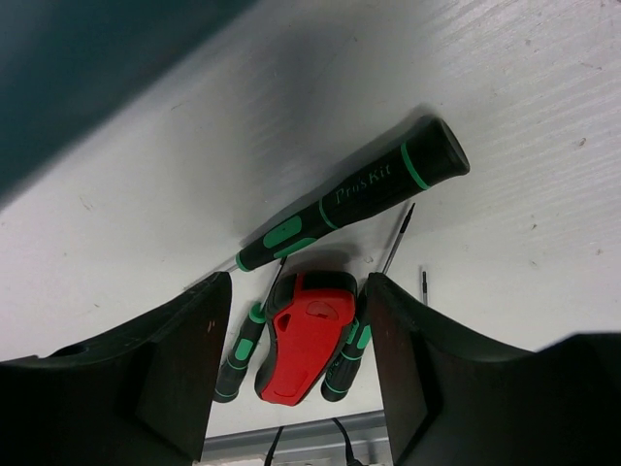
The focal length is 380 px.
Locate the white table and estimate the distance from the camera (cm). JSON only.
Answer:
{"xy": [534, 78], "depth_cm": 10.7}

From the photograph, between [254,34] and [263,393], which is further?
[263,393]

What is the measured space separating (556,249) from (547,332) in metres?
0.061

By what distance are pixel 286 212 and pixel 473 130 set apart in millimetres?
72

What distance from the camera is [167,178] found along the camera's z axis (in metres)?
0.143

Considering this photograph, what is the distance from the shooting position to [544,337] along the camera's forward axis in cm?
19.2

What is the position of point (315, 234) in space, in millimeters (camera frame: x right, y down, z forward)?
(1, -1, 140)

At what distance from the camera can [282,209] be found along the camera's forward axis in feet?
0.488

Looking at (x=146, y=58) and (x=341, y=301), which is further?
(x=341, y=301)

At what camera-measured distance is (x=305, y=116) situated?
121 mm

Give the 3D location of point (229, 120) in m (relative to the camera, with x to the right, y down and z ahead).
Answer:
(-0.027, -0.039, 0.125)

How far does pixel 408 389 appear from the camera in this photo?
0.089 meters

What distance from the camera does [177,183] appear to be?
14.4 centimetres

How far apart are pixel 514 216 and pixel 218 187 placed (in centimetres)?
11.2

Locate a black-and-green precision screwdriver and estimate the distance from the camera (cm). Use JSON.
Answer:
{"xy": [349, 194], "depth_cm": 12.6}

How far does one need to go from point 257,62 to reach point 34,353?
0.876ft

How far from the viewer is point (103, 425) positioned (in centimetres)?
6.3

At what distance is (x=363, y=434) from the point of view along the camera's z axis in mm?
308

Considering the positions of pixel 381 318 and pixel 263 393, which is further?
pixel 263 393
